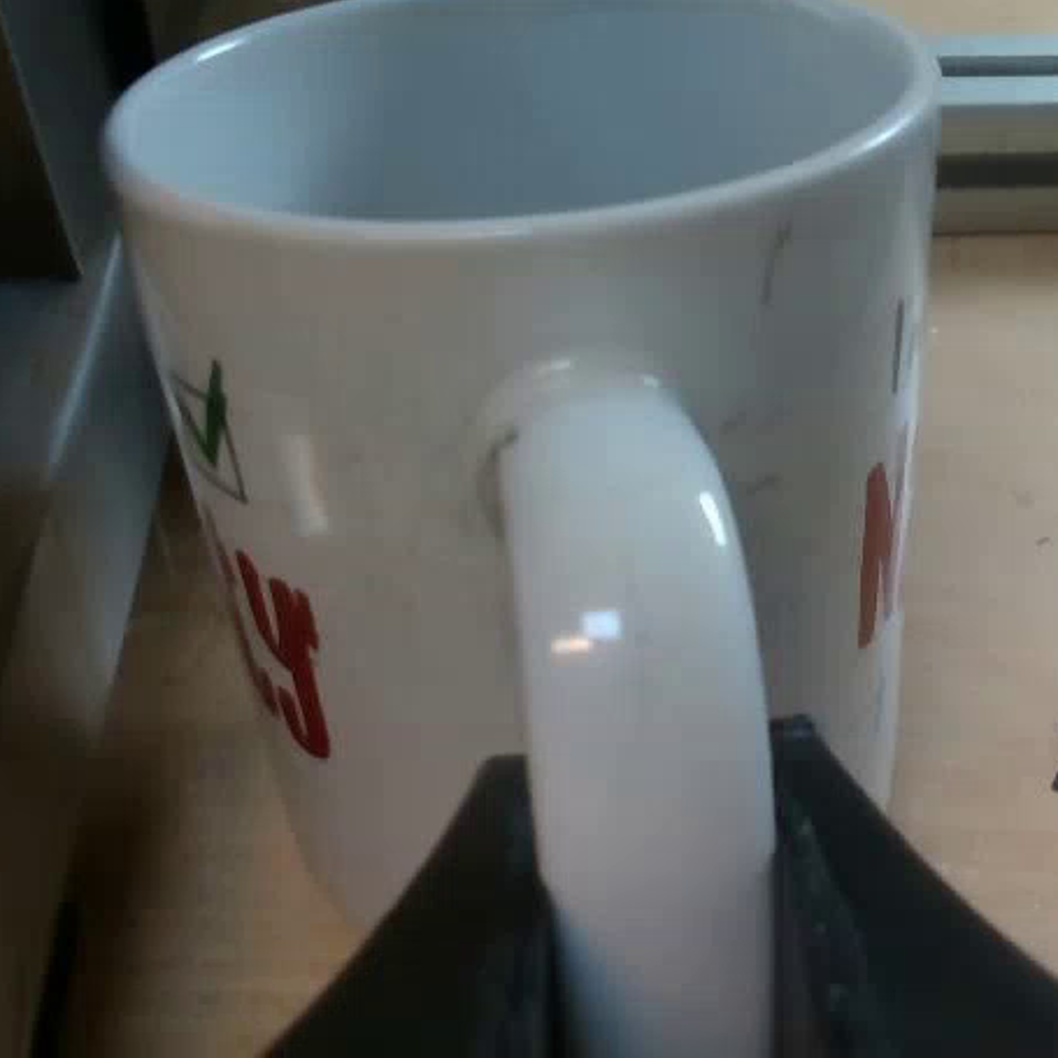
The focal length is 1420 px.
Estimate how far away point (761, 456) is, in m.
0.13
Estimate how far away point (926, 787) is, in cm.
20.5
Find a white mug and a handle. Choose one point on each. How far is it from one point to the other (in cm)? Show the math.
White mug: pixel (531, 277), depth ≈ 11.0 cm
Handle: pixel (645, 703), depth ≈ 9.0 cm
Offset across the image ≈ 3.2 cm
Depth offset = 11.0 − 9.0 = 2.0 cm
Distance = √(offset across the image² + depth offset²) = √(3.2² + 2.0²) = 3.8 cm
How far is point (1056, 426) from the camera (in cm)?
26.2
